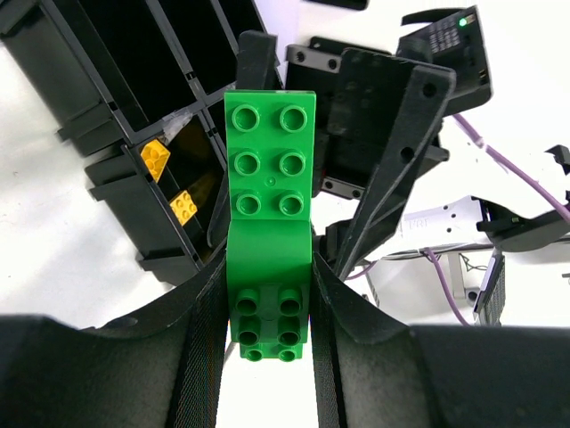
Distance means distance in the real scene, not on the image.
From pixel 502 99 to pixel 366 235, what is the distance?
63.7 cm

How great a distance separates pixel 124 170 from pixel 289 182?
23.2 cm

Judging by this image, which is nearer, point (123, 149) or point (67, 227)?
point (123, 149)

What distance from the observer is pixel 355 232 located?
0.183 m

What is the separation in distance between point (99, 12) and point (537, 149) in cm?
49.3

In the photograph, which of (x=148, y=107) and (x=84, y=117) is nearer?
(x=84, y=117)

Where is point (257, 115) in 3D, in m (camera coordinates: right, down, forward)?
(-0.009, -0.033, 0.116)

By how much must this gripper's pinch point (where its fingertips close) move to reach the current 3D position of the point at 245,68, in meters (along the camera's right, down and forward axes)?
(-0.015, -0.100, 0.043)

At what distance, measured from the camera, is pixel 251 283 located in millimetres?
128

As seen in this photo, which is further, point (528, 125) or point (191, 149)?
point (528, 125)

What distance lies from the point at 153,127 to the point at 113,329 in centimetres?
27.0

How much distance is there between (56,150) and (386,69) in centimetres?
29.4

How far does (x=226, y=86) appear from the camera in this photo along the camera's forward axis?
425 mm

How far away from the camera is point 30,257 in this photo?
28.3 centimetres

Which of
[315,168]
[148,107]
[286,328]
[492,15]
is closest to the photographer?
[286,328]

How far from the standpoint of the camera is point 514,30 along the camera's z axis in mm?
602

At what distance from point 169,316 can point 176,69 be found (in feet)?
1.108

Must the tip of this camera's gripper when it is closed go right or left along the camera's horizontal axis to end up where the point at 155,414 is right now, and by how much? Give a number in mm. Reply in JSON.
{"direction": "left", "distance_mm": 19}

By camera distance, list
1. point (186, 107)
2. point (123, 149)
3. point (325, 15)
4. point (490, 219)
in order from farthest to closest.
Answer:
point (490, 219) > point (186, 107) > point (123, 149) > point (325, 15)

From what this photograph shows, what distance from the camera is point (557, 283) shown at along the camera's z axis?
94.0 cm

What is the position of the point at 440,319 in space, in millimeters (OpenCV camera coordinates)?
(547, 361, 1209)

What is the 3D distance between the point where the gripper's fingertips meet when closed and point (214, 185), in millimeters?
298

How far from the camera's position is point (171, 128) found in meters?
0.328

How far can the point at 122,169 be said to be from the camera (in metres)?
0.308

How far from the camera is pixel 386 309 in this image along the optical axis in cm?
123.9

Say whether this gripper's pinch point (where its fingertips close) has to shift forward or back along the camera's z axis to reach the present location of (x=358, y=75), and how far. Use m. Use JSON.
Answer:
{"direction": "forward", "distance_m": 0.032}

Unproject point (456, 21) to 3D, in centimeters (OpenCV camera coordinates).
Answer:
(11.1, -12.5, 22.1)
